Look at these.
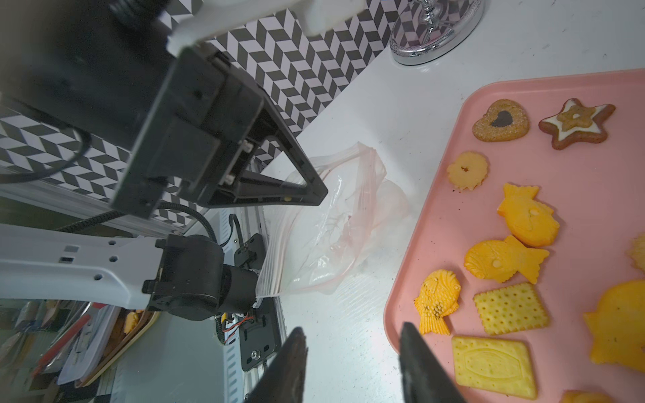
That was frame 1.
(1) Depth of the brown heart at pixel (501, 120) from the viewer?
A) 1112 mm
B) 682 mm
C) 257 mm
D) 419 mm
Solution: C
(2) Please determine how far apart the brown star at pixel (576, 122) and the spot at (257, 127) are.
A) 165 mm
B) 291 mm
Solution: B
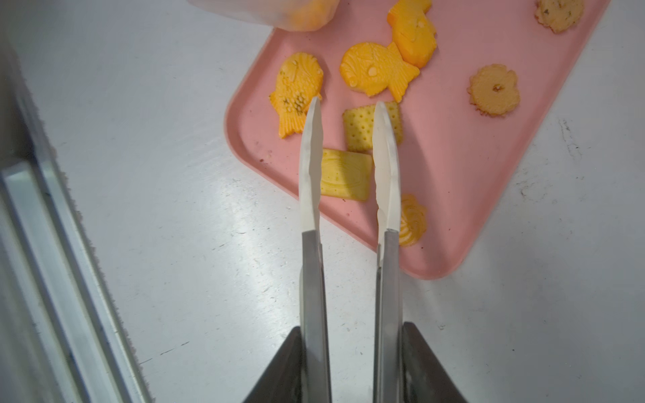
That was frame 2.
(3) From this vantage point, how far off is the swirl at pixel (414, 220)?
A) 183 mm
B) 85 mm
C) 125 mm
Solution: A
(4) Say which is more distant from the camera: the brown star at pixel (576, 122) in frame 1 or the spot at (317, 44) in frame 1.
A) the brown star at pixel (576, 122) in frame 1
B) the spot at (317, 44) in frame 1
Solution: B
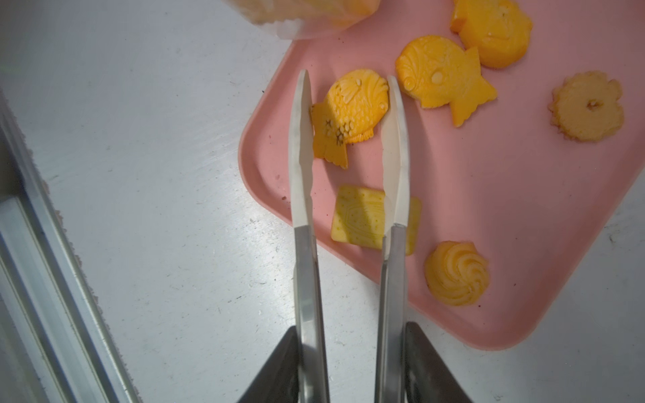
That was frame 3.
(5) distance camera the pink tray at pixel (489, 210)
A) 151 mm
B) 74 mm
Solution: A
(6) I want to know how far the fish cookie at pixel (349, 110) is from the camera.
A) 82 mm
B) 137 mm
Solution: B
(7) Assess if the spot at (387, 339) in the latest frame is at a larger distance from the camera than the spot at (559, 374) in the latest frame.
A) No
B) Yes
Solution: A
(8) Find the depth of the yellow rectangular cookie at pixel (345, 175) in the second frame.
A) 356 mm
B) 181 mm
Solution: B
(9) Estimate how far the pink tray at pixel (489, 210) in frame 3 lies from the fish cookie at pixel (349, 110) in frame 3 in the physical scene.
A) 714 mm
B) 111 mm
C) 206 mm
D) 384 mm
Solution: B
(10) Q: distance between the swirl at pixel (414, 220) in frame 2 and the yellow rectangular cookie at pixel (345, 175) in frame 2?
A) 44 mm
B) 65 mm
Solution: B
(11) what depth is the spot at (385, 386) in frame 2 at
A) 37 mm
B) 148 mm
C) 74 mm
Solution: C
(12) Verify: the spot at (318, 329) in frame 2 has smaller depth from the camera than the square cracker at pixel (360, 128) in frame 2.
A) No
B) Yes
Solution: B
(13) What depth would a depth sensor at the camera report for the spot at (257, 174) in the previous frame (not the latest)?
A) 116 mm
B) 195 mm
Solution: B
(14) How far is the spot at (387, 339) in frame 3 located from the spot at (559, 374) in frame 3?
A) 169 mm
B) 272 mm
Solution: A
